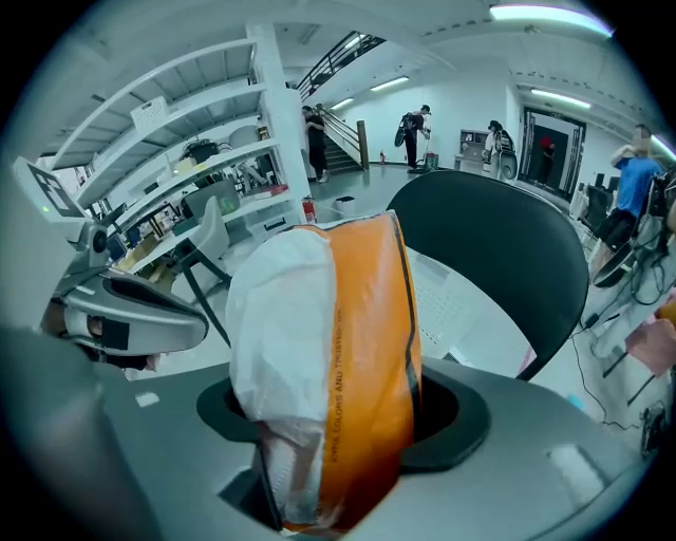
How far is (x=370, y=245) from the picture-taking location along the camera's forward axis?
0.074 metres

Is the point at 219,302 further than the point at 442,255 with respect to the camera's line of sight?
Yes

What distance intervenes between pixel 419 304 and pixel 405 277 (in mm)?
333

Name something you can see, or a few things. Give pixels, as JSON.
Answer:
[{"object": "orange-and-white bag", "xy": [354, 339]}, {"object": "black chair", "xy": [508, 248]}]

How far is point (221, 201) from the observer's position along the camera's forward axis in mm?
939

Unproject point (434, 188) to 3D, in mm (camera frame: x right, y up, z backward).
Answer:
(198, 180, -276)

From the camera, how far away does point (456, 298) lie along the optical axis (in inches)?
10.33

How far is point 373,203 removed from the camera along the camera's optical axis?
7.182ft

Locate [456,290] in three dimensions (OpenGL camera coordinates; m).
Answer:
(0.222, -0.026, -0.259)

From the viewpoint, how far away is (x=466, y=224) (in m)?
0.237

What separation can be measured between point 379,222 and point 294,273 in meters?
0.053

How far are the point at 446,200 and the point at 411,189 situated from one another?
8.6cm

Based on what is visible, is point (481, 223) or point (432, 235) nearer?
point (481, 223)

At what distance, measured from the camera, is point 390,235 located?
7.8 centimetres

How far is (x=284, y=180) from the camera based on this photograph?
1433 millimetres

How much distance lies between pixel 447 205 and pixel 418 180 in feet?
0.294

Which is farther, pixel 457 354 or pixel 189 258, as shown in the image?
pixel 189 258

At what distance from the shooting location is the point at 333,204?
6.660 feet
